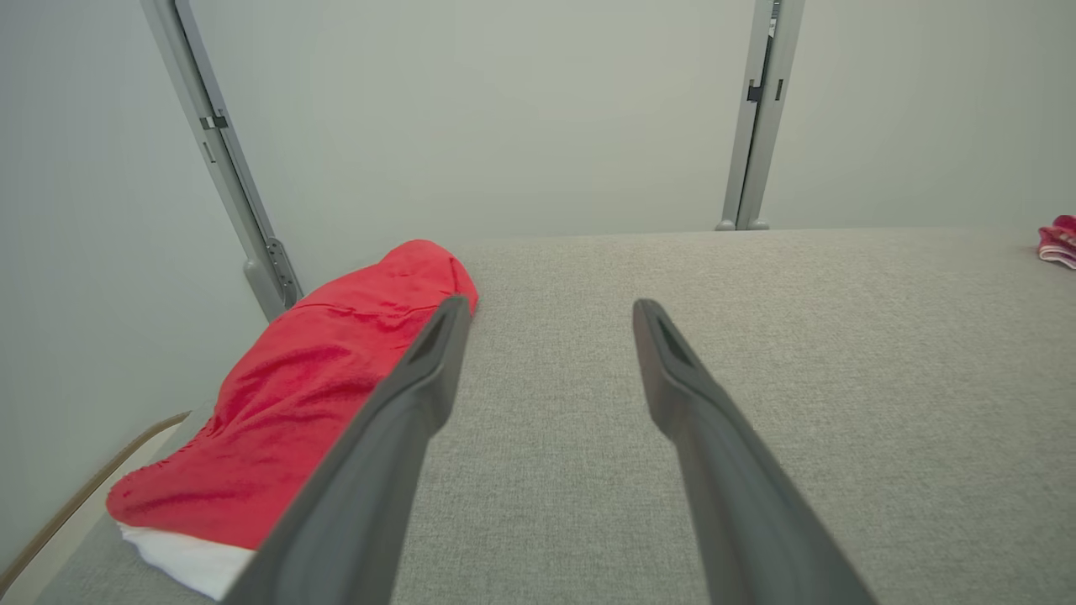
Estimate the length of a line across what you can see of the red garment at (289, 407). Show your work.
Actual size: about 25.3 cm
Opposite edges: (171, 530), (443, 250)
Size in the image = sqrt((443 - 171)^2 + (530 - 250)^2) = 390 px
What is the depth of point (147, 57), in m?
0.572
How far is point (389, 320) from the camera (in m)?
0.295
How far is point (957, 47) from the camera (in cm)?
66.2
